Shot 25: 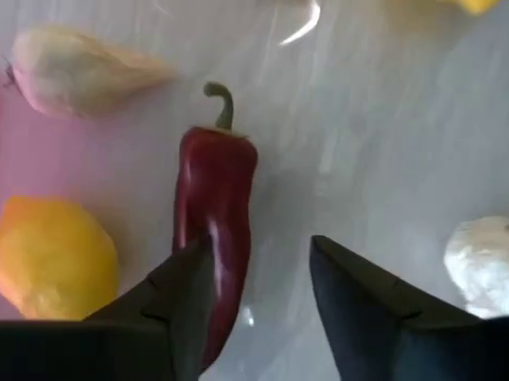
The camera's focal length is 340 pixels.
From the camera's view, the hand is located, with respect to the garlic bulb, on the right.
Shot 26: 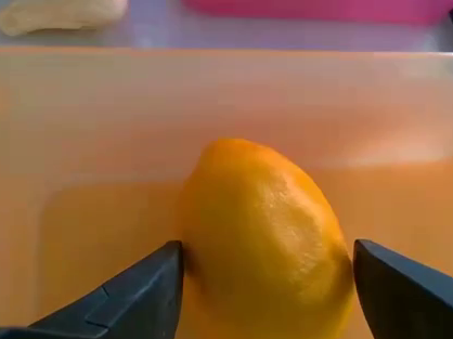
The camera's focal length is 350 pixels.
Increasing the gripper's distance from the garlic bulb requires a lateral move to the right.
